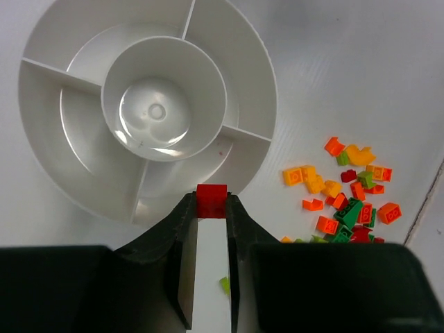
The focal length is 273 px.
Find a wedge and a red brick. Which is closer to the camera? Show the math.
Wedge: pixel (182, 174), depth ≈ 24.8 cm
Red brick: pixel (211, 197), depth ≈ 14.1 cm
Compare the depths: 14.1 < 24.8
Closer to the camera: red brick
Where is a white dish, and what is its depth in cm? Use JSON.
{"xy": [43, 142], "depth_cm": 15.2}
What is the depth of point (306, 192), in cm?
30.2
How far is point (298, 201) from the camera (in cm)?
30.0
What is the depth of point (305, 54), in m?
0.28
